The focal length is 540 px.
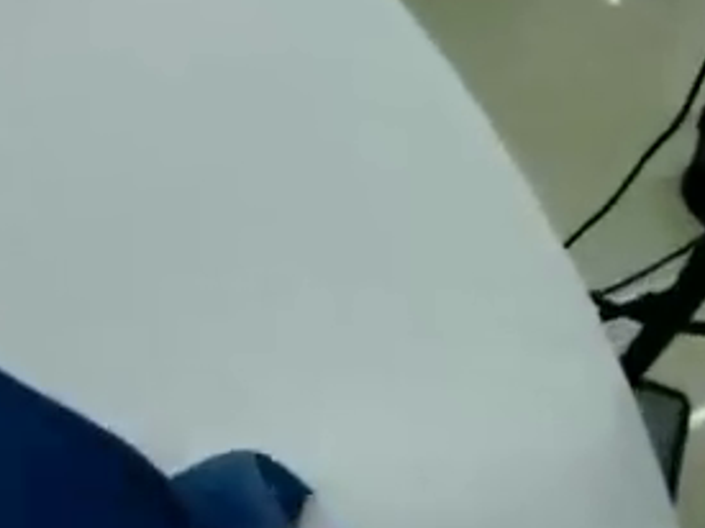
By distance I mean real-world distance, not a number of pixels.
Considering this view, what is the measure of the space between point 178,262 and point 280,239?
48 millimetres

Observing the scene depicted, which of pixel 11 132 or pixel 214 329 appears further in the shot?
pixel 11 132

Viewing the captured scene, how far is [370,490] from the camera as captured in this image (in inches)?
6.78

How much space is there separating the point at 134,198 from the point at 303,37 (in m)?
0.170

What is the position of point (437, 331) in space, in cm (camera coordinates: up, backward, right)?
(-2.6, -20.8, 3.3)

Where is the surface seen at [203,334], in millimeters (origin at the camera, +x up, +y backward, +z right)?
(-29, -214, -60)

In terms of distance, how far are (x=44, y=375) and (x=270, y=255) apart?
0.114 meters

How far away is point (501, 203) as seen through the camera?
0.246m

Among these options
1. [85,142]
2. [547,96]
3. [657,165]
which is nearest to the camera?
[85,142]

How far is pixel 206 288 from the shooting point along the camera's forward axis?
0.228m

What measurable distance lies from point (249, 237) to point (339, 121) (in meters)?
0.090

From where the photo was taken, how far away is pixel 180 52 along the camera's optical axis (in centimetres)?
35.7

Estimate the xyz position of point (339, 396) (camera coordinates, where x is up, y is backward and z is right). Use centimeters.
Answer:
(-4.8, -19.4, -0.4)

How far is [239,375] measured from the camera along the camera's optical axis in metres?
0.202

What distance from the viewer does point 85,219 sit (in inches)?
10.25

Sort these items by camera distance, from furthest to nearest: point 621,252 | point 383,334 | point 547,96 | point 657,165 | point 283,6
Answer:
point 547,96 > point 657,165 > point 621,252 > point 283,6 > point 383,334

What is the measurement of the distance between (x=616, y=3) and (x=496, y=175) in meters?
2.347

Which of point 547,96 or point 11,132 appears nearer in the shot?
point 11,132

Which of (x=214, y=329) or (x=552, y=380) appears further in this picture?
(x=214, y=329)

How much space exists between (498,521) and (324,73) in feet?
0.869

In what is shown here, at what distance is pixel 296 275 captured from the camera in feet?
0.750

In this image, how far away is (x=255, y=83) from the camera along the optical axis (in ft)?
1.052

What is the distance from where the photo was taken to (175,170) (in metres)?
0.277
